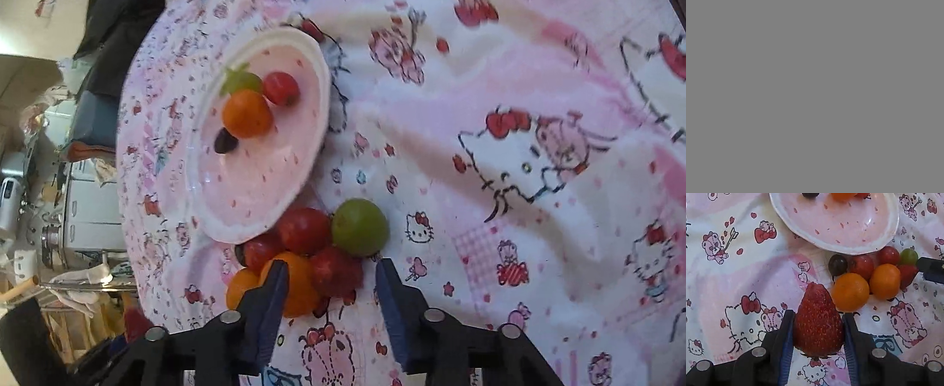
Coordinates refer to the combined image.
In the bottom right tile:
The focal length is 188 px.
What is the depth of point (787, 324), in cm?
10.0
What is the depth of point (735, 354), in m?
0.16
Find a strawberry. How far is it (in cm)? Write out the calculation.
Position in the image: (818, 322)
Edge pixels: (794, 320), (841, 320)
Size in the image = 841 − 794 = 47 px
True size ≈ 2.7 cm
Depth = focal length × true size / size in the image = 188 × 2.7 / 47 = 10.8 cm
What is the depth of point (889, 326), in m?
0.21
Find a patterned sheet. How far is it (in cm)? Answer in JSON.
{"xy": [695, 263], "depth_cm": 18.2}
